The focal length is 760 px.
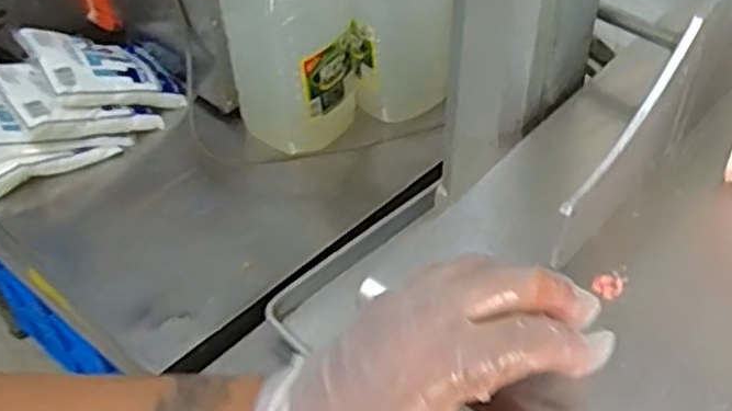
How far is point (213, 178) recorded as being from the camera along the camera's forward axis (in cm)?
106.3

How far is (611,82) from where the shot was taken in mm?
519

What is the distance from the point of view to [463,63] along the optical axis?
0.492 m

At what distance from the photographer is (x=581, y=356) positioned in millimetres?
314

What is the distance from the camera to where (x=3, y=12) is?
3.556 feet

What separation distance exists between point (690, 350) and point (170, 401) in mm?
242

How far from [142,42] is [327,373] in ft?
3.201

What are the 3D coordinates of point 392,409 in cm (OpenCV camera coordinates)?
(1.2, 8.0, 30.1)

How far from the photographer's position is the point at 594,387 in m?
0.349

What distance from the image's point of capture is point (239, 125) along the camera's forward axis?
111.8cm

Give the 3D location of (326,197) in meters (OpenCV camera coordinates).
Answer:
(-0.049, -0.011, 1.064)

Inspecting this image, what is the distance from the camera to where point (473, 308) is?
314mm

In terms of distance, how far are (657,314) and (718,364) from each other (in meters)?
0.038

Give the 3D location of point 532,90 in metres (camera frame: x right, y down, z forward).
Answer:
(0.109, -0.074, 0.476)

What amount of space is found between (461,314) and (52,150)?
2.670 ft

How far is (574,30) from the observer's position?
471mm
